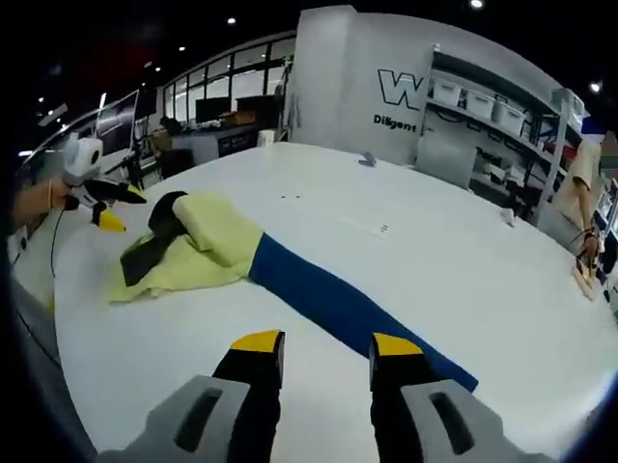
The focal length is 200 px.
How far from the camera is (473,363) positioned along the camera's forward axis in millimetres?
163

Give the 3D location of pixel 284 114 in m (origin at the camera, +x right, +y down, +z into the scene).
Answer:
(-0.444, -1.583, 2.145)

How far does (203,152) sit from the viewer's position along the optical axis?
1940mm

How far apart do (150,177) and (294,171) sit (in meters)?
3.79

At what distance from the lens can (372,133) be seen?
2.25 m

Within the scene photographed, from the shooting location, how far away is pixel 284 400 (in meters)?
0.14

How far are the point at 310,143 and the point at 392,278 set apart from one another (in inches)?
101.87

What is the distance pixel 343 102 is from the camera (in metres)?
2.07

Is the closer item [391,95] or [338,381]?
[338,381]

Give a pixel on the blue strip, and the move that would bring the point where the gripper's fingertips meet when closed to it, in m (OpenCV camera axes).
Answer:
(328, 289), offset (-0.001, 0.001, 0.109)

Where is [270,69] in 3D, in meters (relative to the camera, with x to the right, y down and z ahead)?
(-0.885, -3.087, 2.606)

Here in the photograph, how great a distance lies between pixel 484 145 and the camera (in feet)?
5.26

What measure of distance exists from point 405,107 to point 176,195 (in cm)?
252.4

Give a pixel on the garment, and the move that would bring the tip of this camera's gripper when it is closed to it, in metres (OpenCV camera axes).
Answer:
[208,246], offset (-0.173, -0.049, 0.137)

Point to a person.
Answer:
(589,193)

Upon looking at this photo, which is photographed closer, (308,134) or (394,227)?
(394,227)

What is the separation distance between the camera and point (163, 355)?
14.6 centimetres

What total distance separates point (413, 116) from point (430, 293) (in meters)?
2.46

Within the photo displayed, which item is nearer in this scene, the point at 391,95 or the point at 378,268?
the point at 378,268

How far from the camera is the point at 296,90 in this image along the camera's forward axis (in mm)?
2085
